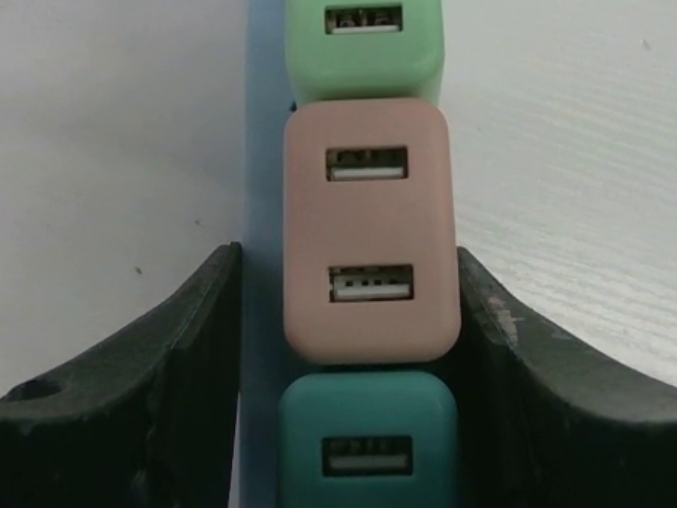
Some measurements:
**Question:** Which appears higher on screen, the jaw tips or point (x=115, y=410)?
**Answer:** The jaw tips

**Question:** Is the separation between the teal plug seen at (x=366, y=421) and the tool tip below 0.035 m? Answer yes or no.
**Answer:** No

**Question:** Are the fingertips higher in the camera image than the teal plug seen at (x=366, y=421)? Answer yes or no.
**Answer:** Yes

